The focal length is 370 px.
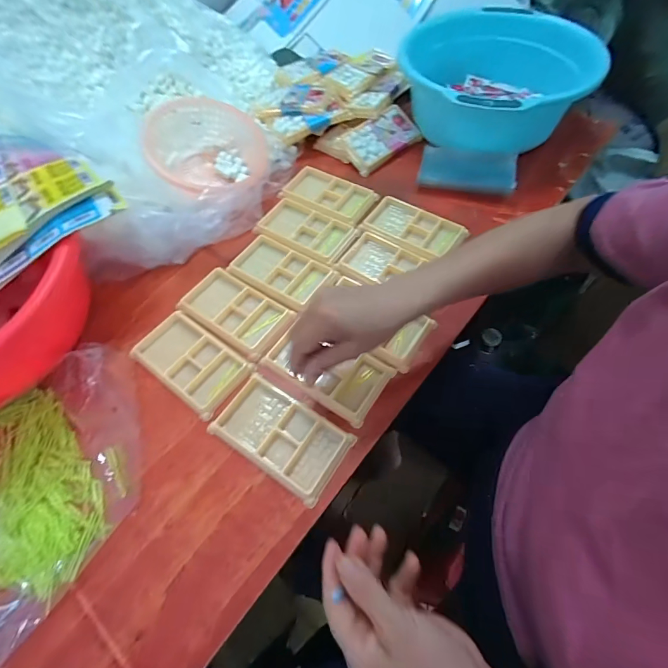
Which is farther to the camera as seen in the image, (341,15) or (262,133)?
(341,15)

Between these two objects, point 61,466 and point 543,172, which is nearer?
point 61,466

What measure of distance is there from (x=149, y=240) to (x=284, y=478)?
0.345 meters

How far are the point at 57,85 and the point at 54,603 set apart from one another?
724 mm

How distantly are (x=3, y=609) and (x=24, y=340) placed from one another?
0.775ft

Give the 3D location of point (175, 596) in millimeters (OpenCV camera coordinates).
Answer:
(-139, 230, 328)

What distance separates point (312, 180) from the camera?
0.605 metres

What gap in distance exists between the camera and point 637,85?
3.141ft

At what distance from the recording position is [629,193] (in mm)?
313

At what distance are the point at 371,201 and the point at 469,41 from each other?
1.141ft

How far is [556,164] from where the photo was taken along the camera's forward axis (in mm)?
583

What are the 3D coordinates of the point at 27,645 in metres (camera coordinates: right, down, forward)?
(-0.257, 0.261, 0.314)

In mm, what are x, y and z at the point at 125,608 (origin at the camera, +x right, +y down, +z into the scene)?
(-182, 239, 326)

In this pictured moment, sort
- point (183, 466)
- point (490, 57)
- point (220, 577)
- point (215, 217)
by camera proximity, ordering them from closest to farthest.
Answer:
point (220, 577) < point (183, 466) < point (215, 217) < point (490, 57)

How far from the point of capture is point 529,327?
1.107 m

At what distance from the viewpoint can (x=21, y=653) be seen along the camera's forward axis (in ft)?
1.021

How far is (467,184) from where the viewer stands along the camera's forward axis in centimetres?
56.3

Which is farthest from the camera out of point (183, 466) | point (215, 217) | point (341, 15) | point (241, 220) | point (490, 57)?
point (341, 15)

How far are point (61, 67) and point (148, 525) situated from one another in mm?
728

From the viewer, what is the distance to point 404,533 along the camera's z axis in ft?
2.418

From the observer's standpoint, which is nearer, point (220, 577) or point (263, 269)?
point (220, 577)

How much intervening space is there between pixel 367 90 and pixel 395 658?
737mm

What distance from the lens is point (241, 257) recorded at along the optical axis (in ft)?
1.691
